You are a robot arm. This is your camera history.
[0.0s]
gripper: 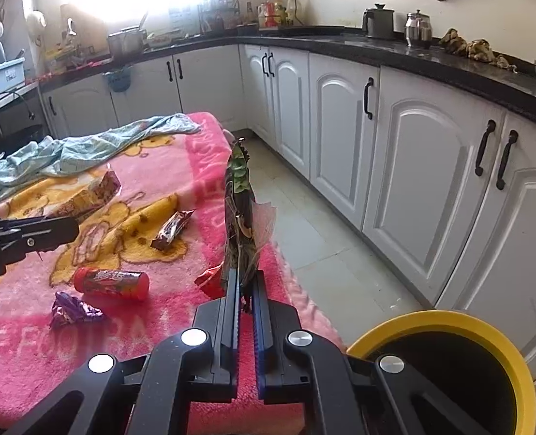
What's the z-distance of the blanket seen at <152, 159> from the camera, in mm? Approx. 589 mm.
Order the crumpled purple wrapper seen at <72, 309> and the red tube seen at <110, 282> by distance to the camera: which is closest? The crumpled purple wrapper.
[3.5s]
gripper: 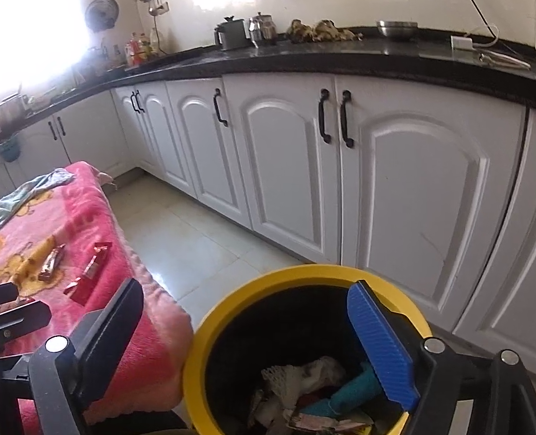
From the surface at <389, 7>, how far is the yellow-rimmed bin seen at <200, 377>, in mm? Approx. 1177 mm.
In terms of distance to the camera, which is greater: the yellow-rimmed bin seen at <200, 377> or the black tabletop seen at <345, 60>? The black tabletop.
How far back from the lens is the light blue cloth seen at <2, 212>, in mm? Approx. 549 mm.
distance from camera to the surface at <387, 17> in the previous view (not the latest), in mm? Approx. 1064 mm.
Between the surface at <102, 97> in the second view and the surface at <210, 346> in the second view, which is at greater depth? The surface at <102, 97> in the second view.
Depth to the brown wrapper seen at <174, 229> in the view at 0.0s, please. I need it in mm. Approx. 387 mm.
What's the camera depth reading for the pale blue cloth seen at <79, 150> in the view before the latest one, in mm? Approx. 628 mm.
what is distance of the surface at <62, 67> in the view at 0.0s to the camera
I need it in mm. Approx. 1534 mm.
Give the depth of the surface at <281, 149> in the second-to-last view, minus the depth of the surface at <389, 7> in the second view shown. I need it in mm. 790 mm.
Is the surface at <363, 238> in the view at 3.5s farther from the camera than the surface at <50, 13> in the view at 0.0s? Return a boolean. False
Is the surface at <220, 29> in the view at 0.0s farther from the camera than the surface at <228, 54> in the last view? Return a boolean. True
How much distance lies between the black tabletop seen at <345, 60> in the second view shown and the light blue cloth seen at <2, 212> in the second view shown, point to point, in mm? Approx. 901 mm.
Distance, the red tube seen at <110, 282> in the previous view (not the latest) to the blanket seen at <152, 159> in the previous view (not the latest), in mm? Approx. 367 mm.
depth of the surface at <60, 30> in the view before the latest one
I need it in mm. Approx. 1442 mm.
